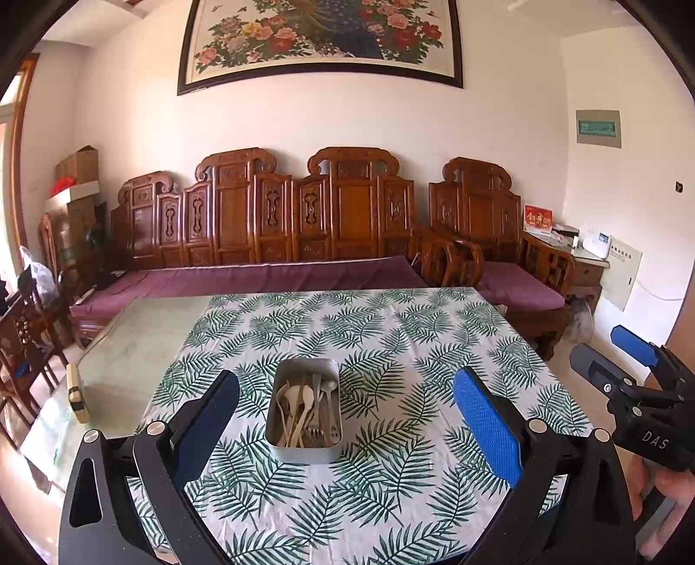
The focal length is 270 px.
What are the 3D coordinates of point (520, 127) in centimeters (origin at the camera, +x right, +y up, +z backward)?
(120.6, 117.5, -128.9)

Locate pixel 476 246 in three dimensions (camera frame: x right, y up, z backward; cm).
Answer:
(53.9, 20.5, -100.6)

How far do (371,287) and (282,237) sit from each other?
0.616 metres

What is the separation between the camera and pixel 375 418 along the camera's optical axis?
0.453m

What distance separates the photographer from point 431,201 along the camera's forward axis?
4.798 ft

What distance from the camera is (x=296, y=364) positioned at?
52.4 cm

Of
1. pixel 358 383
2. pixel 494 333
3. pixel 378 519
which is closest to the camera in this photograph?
pixel 378 519

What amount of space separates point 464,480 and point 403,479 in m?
0.102

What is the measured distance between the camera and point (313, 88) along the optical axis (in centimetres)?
119.1

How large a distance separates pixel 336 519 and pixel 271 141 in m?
1.644

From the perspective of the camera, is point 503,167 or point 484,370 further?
point 503,167

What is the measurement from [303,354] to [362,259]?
0.978 metres

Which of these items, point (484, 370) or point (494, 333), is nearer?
point (484, 370)

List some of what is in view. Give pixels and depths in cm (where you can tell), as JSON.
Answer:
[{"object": "grey metal tin", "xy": [278, 426], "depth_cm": 42.1}, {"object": "small tan block", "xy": [78, 393]}, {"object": "leaf-print tablecloth", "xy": [391, 347], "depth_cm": 64.0}, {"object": "carved wooden sofa", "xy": [303, 226], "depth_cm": 144.9}, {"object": "table", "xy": [139, 339], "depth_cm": 61.8}]

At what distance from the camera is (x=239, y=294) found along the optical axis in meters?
0.871

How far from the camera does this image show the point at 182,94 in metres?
1.082

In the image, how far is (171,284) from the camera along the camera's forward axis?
1.200 metres

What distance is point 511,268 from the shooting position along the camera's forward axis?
1405 mm
